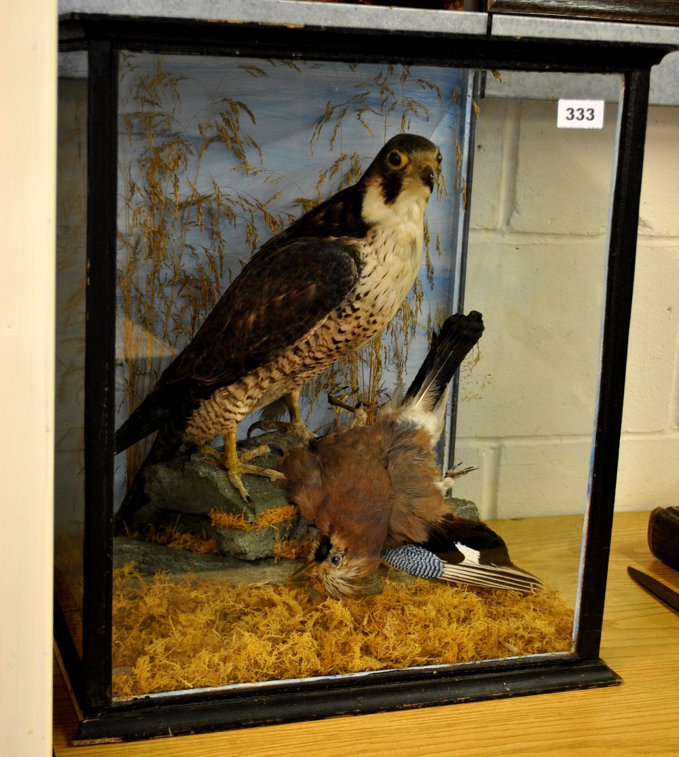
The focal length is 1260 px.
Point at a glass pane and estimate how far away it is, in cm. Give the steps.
Location: (182, 272)
Edge pixels: (295, 677), (322, 64)
Span in pixels = sqrt((322 - 295)**2 + (677 - 64)**2) = 614 px
Physical span ~ 54.4 cm
Depth = focal length * physical span / span in pixels = 1260 * 54.4 / 614 = 111.6 cm
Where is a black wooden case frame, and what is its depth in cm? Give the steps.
Location: (103, 381)
Edge pixels: (278, 721), (389, 32)
Span in pixels = sqrt((389 - 278)**2 + (721 - 32)**2) = 698 px
Physical span ~ 60.6 cm
Depth = focal length * physical span / span in pixels = 1260 * 60.6 / 698 = 109.4 cm
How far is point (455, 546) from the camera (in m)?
1.19
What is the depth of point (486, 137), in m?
1.13
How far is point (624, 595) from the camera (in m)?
1.42
